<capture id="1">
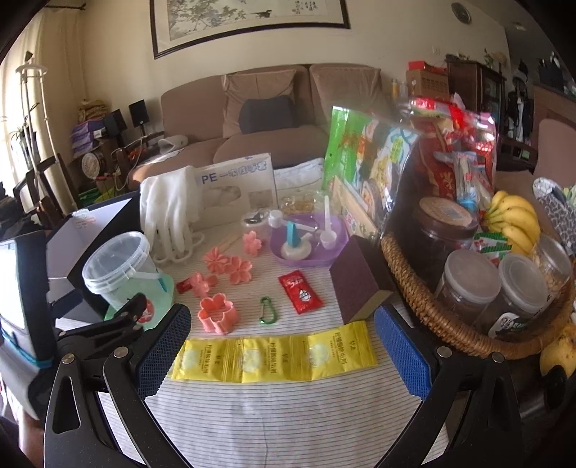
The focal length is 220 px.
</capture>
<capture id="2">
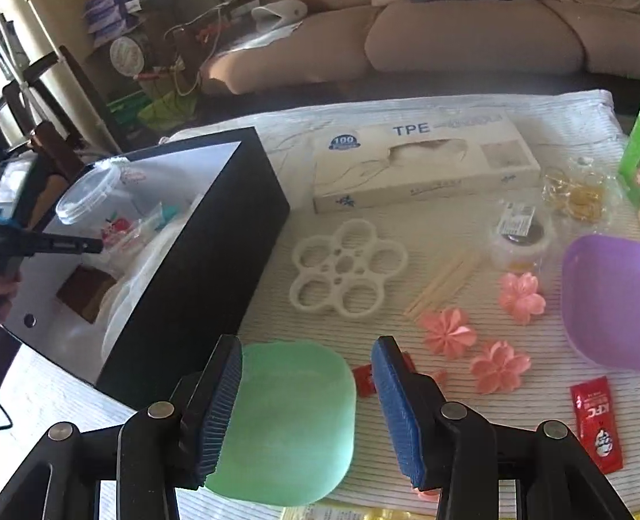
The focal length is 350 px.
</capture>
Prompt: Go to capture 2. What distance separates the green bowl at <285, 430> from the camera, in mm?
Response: 252

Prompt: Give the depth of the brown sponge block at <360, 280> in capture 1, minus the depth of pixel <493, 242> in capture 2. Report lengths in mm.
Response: -40

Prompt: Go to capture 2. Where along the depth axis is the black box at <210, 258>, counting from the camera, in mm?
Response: 287

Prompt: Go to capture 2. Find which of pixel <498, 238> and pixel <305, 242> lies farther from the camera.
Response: pixel <305, 242>

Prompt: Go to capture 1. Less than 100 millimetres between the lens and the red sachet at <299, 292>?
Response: No

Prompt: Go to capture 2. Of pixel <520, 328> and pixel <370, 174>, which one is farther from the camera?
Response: pixel <370, 174>

